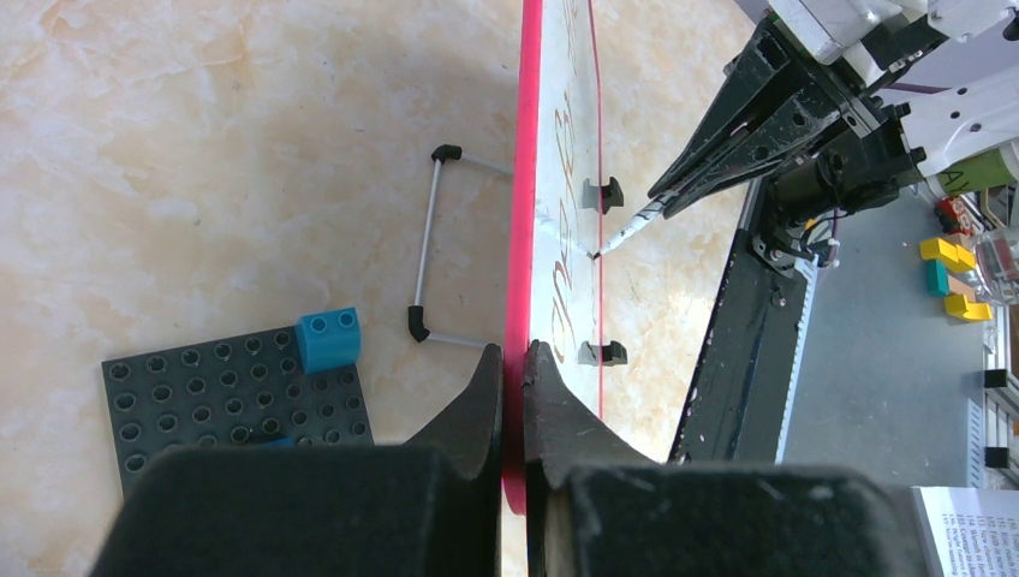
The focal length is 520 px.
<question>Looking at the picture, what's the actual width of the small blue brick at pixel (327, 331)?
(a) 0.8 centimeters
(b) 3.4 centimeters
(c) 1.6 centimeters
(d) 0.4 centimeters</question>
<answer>b</answer>
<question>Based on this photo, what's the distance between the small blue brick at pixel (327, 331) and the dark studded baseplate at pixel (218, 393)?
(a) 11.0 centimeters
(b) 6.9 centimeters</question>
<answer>b</answer>
